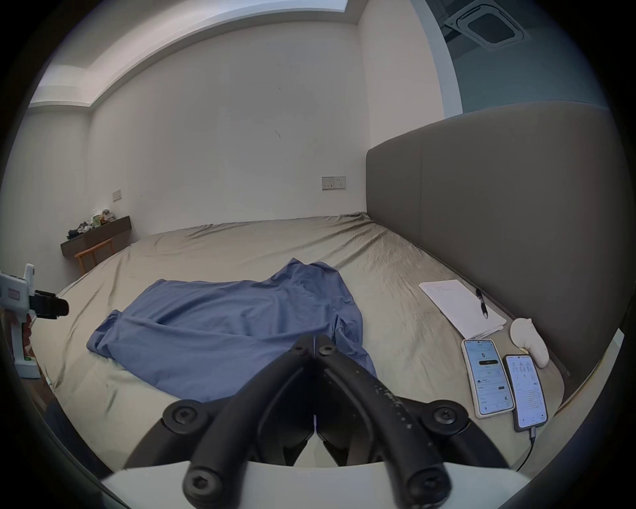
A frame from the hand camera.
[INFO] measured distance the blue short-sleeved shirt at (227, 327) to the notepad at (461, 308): 52.1 cm
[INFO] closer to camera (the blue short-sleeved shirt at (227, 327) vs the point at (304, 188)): The blue short-sleeved shirt at (227, 327)
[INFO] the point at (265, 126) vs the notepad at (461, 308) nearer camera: The notepad at (461, 308)
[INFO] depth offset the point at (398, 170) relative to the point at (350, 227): -27.4 cm
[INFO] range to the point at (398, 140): 72.8 cm
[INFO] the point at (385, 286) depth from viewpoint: 47.0 cm
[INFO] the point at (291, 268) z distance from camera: 52.1 cm
